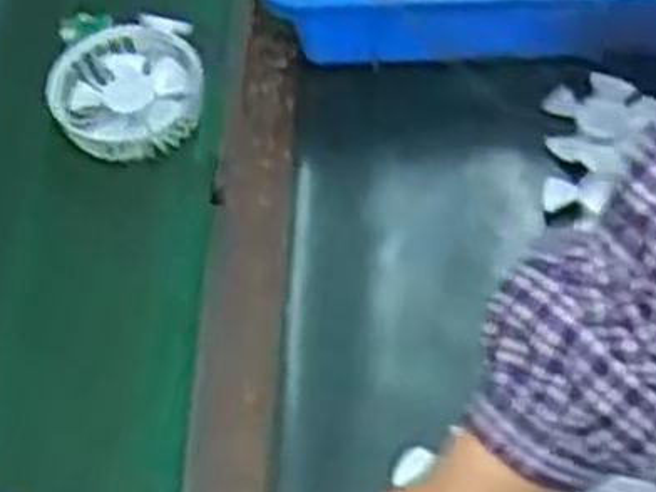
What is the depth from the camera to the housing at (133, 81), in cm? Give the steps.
Edges: (44, 90), (204, 90)
Actual size across the view ≈ 9.9 cm
Apparent size = 204 − 44 = 160 px
Focal length ≈ 1270 px
Depth = focal length × actual size / apparent size = 1270 × 9.9 / 160 = 78.6 cm
